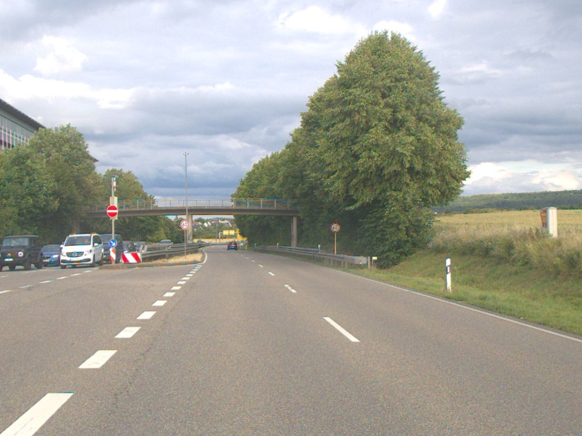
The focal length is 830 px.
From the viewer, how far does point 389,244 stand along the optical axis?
48.0 metres

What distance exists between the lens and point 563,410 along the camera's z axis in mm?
7657

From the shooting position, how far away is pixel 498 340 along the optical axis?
42.9 ft

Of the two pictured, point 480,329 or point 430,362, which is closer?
point 430,362

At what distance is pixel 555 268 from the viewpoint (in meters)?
26.8

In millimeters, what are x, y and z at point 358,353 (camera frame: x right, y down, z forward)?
(915, 1750, 11253)

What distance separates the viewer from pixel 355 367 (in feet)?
32.9

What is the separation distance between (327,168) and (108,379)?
39523mm

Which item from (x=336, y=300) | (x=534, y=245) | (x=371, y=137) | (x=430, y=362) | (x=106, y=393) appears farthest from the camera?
(x=371, y=137)

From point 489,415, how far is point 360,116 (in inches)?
1595

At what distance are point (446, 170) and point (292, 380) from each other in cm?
3963

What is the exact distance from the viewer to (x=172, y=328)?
1404cm

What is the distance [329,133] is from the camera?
47.9 meters

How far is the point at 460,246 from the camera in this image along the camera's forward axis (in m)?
39.3

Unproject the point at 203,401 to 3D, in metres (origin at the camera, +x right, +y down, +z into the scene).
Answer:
(-0.82, 1.63, 7.66)

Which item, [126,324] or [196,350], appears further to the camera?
[126,324]

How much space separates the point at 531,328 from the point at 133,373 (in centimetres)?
840

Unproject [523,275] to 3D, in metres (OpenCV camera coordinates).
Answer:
(8.11, 1.91, 29.31)

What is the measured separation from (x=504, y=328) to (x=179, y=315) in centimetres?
621

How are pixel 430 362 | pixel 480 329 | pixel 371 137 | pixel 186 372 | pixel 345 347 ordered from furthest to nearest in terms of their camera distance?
pixel 371 137 > pixel 480 329 > pixel 345 347 > pixel 430 362 > pixel 186 372

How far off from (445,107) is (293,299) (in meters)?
33.4

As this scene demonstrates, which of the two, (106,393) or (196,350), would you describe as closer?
(106,393)

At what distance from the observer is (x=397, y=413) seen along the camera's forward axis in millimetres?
7415
